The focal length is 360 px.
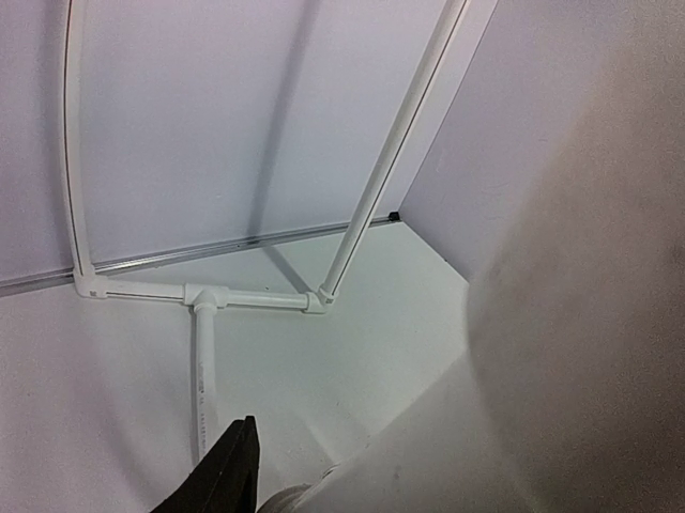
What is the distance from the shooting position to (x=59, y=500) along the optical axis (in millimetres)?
243

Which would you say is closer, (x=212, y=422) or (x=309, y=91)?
(x=212, y=422)

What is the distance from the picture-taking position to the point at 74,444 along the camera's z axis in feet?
0.983

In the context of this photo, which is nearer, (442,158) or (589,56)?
(589,56)

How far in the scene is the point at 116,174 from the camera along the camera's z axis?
0.460m

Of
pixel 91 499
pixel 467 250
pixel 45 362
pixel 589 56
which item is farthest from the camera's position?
pixel 467 250

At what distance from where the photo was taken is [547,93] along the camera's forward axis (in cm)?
63.4

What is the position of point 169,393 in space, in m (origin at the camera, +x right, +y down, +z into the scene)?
(-0.205, 0.181, 0.401)

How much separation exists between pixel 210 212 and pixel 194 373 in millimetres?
292

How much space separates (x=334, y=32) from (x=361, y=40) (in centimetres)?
6.1

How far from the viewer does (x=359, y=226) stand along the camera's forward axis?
498 mm

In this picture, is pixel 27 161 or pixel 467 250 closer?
pixel 27 161

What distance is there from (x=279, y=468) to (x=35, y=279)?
46.1 cm

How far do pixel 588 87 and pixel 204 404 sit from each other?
862 mm

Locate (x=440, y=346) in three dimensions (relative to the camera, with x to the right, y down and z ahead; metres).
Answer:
(0.195, 0.177, 0.629)

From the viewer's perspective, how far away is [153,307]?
492 millimetres

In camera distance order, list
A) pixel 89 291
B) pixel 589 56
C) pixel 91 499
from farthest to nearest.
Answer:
pixel 589 56 > pixel 89 291 > pixel 91 499

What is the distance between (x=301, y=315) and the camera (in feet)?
1.912

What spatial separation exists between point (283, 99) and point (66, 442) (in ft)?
1.883

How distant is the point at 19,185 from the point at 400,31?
67.4 cm

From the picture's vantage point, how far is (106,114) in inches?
15.62

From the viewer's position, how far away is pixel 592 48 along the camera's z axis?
20.85 inches

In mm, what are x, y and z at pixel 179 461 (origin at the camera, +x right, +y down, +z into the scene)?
(-175, 240, 340)
